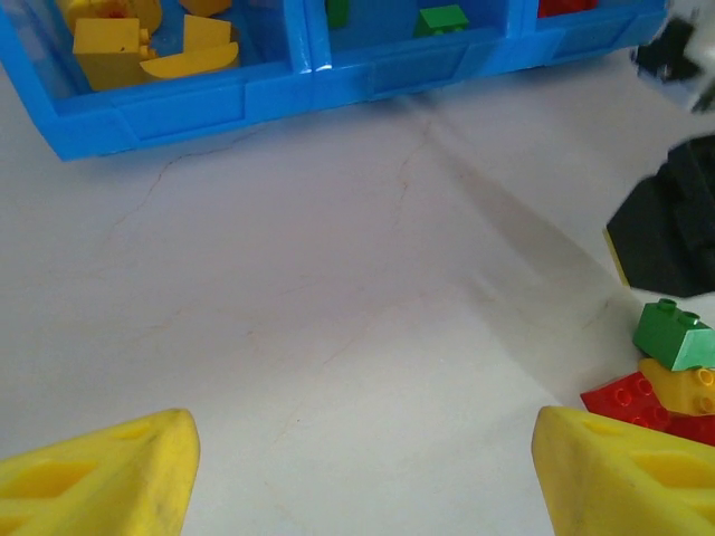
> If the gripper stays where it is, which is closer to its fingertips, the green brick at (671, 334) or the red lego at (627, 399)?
red lego
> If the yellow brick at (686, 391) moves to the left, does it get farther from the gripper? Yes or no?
No
